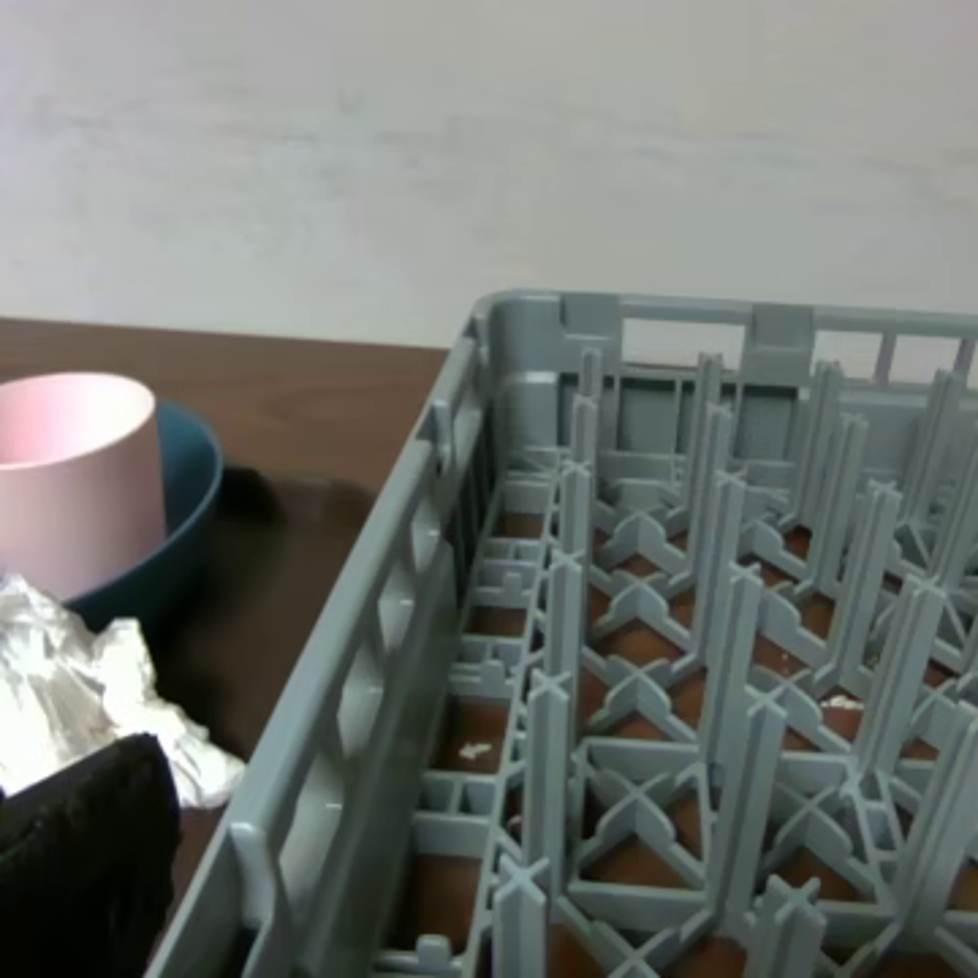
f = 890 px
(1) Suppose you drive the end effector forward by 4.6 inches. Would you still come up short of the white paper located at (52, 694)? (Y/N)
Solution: Y.
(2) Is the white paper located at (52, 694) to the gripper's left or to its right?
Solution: Left.
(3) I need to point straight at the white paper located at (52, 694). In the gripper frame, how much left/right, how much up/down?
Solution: 6.5 inches to the left, 4.0 inches down.
